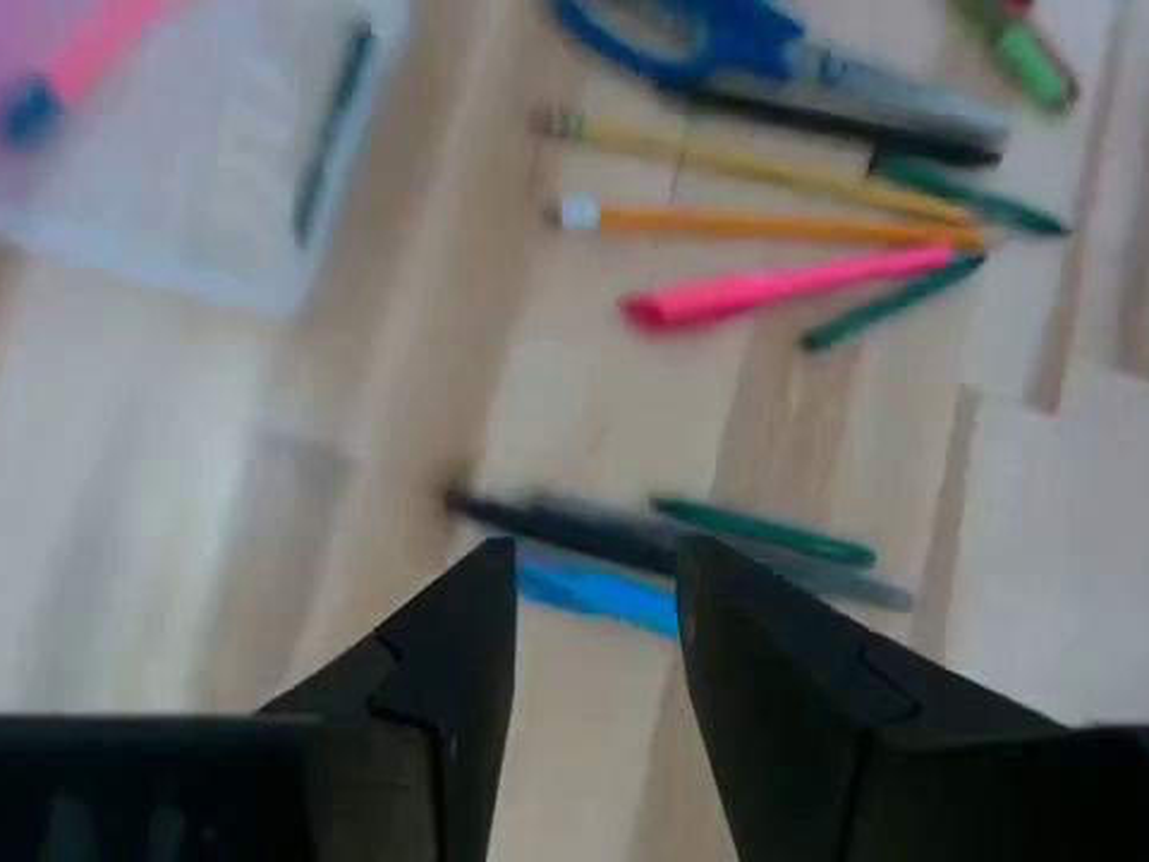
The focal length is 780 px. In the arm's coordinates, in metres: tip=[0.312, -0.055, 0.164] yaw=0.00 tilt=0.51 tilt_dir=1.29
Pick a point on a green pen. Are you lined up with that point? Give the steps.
Green pen: at (829, 551)
Spot straight below the gripper: (484, 559)
Error right in the picture ≈ 0.130 m
Error up in the picture ≈ 0.002 m
Picture right, in the arm's axes = (cos(yaw), sin(yaw)) = (cos(0.00), sin(0.00)) = (1.000, 0.000)
Picture up, in the arm's axes = (-sin(yaw), cos(yaw)) = (0.000, 1.000)
Move = error right × picture right + error up × picture up = 0.130 × (1.000, 0.000) + 0.002 × (0.000, 1.000) = (0.130, 0.002) m
Goal = tip + move = (0.312, -0.055) + (0.130, 0.002) = (0.442, -0.053) m
Distance to move = √(0.130² + 0.002²) = 0.130 m
Lined up (within 0.02 m)? 0.130 ≥ 0.02, so no
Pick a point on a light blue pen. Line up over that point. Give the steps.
Light blue pen: at (585, 590)
Spot straight below the gripper: (484, 559)
Error right in the picture ≈ 0.035 m
Error up in the picture ≈ -0.011 m
Picture right, in the arm's axes = (cos(yaw), sin(yaw)) = (cos(0.00), sin(0.00)) = (1.000, 0.000)
Picture up, in the arm's axes = (-sin(yaw), cos(yaw)) = (0.000, 1.000)
Move = error right × picture right + error up × picture up = 0.035 × (1.000, 0.000) + (-0.011) × (0.000, 1.000) = (0.035, -0.011) m
Goal = tip + move = (0.312, -0.055) + (0.035, -0.011) = (0.347, -0.066) m
Distance to move = √(0.035² + (-0.011)²) = 0.037 m
Lined up before the move (within 0.02 m)? 0.037 ≥ 0.02, so no
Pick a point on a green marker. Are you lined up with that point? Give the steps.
Green marker: at (824, 336)
Spot straight below the gripper: (484, 559)
Error right in the picture ≈ 0.130 m
Error up in the picture ≈ 0.085 m
Picture right, in the arm's axes = (cos(yaw), sin(yaw)) = (cos(0.00), sin(0.00)) = (1.000, 0.000)
Picture up, in the arm's axes = (-sin(yaw), cos(yaw)) = (0.000, 1.000)
Move = error right × picture right + error up × picture up = 0.130 × (1.000, 0.000) + 0.085 × (0.000, 1.000) = (0.130, 0.085) m
Goal = tip + move = (0.312, -0.055) + (0.130, 0.085) = (0.442, 0.030) m
Distance to move = √(0.130² + 0.085²) = 0.155 m
Lined up (within 0.02 m)? 0.155 ≥ 0.02, so no
